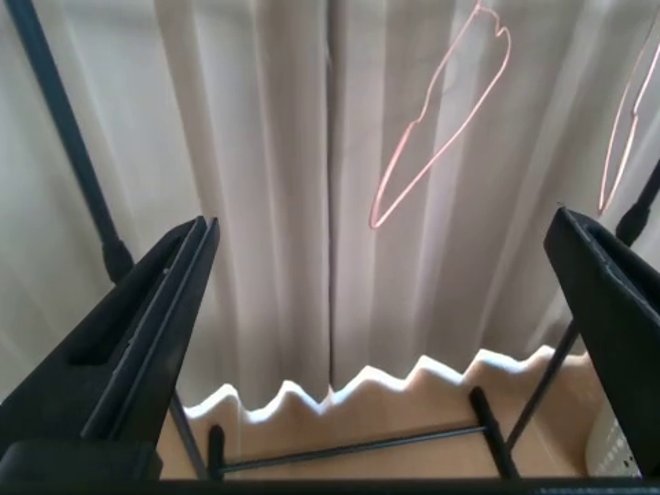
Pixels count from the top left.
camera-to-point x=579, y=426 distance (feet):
4.2
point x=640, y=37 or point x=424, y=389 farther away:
point x=424, y=389
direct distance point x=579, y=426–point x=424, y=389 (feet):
1.5
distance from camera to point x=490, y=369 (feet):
4.7
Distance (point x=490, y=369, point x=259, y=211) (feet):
3.1
